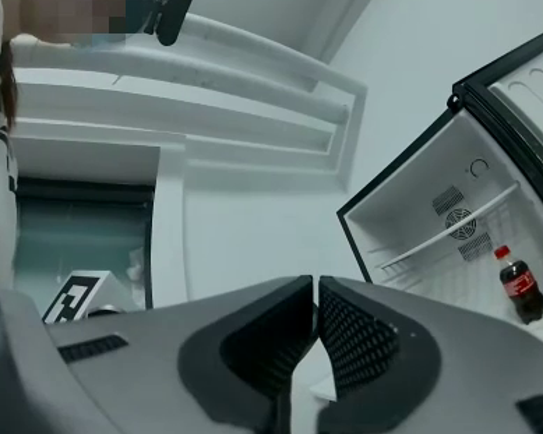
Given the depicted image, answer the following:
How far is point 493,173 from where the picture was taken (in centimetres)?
31.8

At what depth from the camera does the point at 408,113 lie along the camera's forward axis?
762 millimetres

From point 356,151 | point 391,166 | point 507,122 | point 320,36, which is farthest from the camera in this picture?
point 320,36

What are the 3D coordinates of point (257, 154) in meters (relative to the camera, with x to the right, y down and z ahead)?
(-0.087, -0.354, 1.179)

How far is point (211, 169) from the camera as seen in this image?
1.013 meters

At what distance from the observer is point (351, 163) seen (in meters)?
1.196

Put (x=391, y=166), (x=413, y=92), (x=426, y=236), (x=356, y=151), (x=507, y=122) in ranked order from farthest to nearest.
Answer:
(x=356, y=151), (x=413, y=92), (x=426, y=236), (x=391, y=166), (x=507, y=122)

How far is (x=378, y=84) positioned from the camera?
0.912m

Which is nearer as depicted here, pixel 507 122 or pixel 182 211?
pixel 507 122

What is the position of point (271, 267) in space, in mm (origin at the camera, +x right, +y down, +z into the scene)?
(-3, 209, 893)

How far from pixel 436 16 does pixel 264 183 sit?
122.5cm

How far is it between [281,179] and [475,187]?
915 millimetres

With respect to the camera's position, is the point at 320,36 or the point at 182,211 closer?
the point at 182,211

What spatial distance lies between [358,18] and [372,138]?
0.981m

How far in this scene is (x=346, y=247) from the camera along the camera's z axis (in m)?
1.066

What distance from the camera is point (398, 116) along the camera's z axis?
2.685 feet

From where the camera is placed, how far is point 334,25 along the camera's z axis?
1324 millimetres

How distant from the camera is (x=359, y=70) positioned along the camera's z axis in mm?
1046

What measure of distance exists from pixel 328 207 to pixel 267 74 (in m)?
1.286

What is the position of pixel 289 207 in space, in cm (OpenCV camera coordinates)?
(9.1, -4.8, 107.7)

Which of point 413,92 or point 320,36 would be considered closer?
point 413,92

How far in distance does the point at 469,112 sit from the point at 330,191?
1015 mm

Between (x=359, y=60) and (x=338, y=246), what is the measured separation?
118.0 cm
